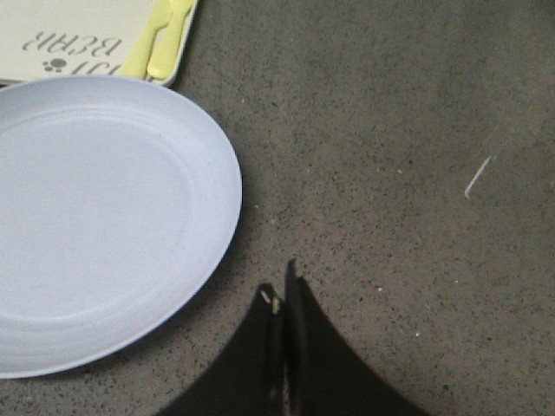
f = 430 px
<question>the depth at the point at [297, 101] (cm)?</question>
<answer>37.6 cm</answer>
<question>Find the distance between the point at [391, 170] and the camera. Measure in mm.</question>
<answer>337 mm</answer>
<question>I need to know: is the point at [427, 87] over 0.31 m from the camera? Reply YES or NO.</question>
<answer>YES</answer>
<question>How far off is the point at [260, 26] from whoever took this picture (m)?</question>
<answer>0.438 m</answer>
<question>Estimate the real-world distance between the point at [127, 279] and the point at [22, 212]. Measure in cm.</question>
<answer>9.1 cm</answer>
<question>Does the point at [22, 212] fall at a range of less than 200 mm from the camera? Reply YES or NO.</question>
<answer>NO</answer>
